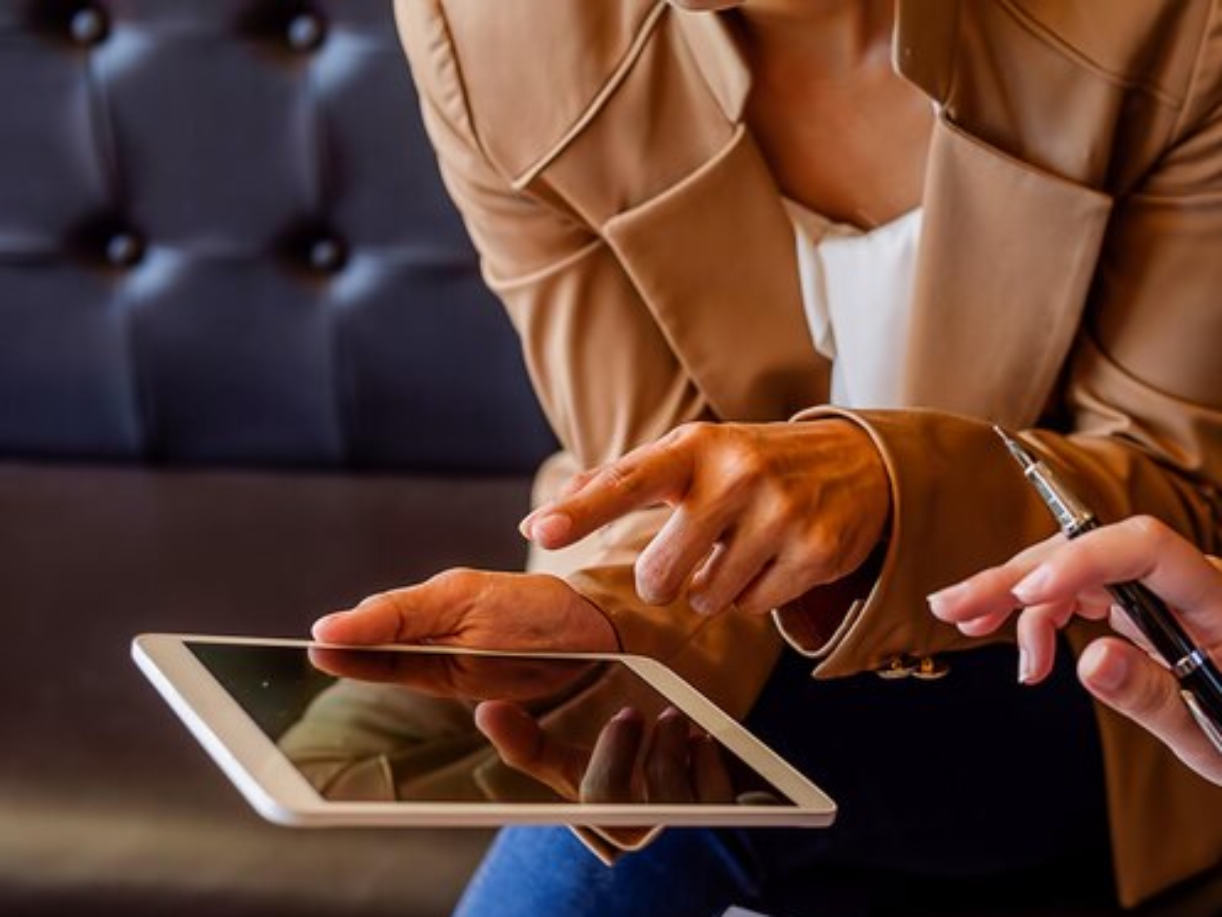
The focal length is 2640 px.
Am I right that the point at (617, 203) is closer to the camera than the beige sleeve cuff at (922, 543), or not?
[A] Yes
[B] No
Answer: B
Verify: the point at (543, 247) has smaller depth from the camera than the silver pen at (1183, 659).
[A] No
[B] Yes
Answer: A
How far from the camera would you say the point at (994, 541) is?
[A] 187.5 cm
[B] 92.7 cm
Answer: B
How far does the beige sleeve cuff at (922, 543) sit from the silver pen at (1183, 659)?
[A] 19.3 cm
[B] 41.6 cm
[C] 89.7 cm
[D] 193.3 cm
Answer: A
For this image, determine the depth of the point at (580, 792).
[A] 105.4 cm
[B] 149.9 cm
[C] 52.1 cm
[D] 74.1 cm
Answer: D
